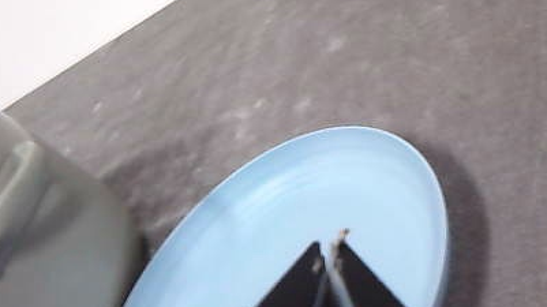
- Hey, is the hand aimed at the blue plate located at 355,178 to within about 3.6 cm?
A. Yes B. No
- B.
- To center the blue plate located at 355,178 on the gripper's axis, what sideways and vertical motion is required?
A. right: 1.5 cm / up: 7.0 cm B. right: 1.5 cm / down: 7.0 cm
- B.
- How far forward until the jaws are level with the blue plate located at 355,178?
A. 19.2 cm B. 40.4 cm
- A.
